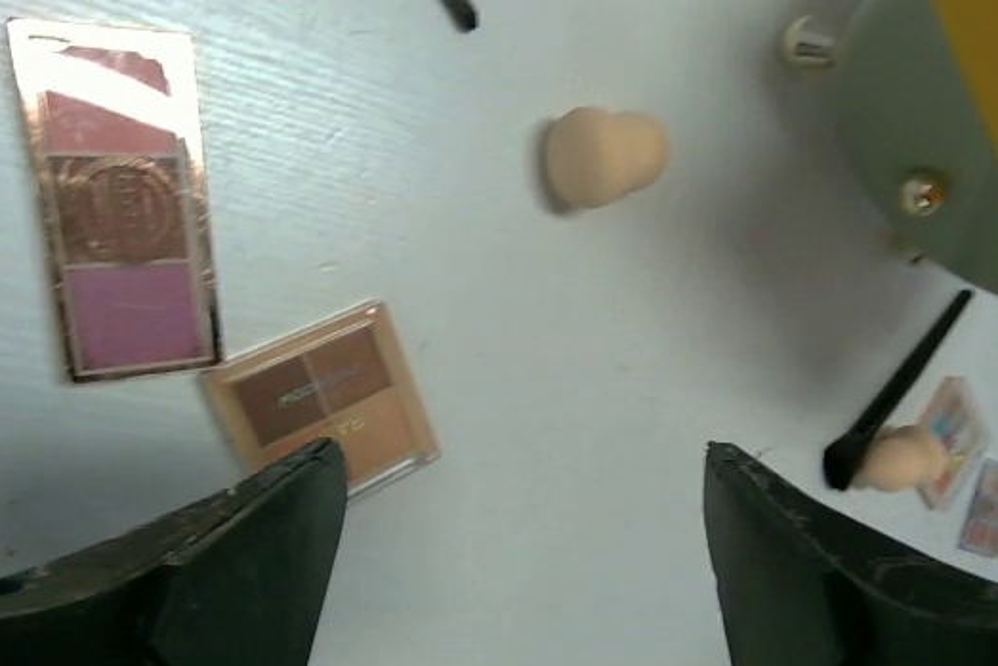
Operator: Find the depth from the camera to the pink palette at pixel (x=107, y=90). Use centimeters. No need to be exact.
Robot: It's 22 centimeters away.
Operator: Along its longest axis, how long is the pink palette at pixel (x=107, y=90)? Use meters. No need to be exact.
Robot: It comes to about 0.11 meters.
